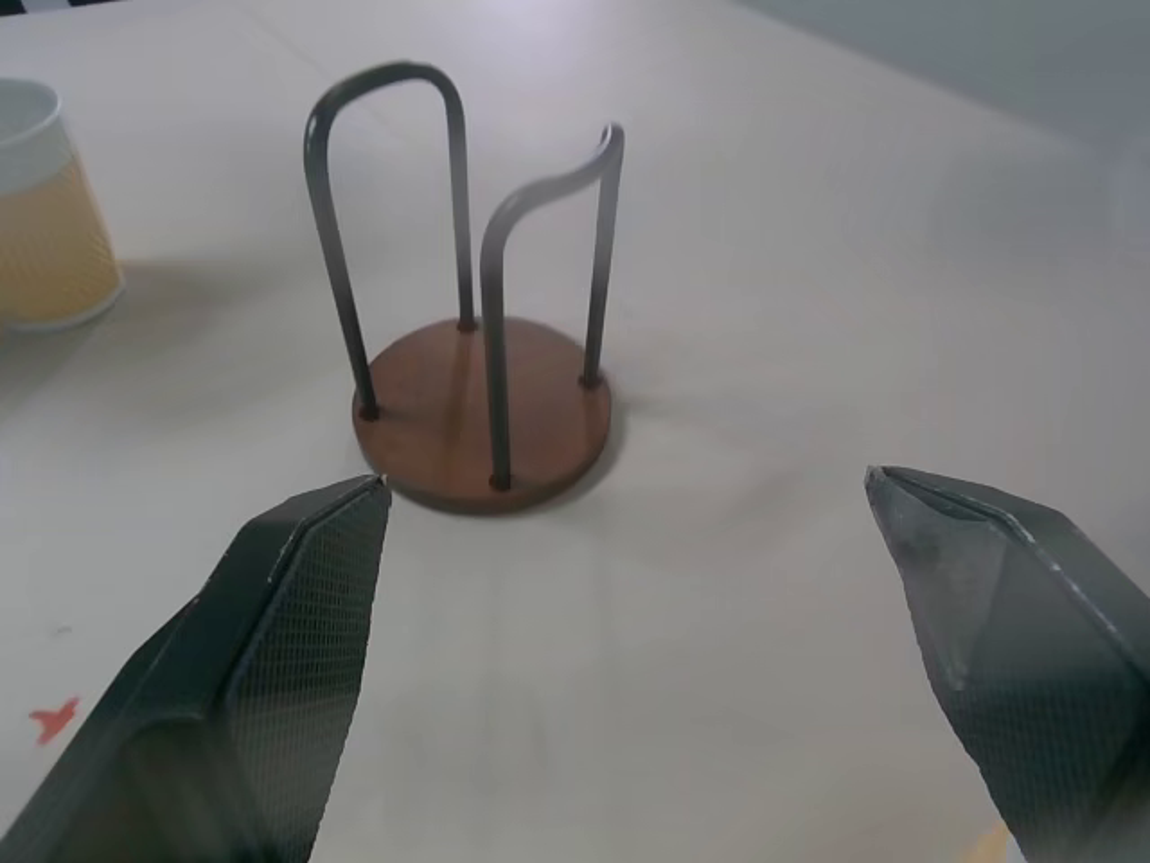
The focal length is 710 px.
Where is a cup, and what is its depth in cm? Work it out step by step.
Location: (61, 277)
Endpoints: (61, 119), (61, 328)
Size in the image = 328 - 119 = 209 px
True size ≈ 9.0 cm
Depth = focal length × true size / size in the image = 710 × 9.0 / 209 = 30.6 cm
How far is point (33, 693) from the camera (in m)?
0.21
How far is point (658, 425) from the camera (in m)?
0.29
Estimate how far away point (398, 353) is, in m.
0.30
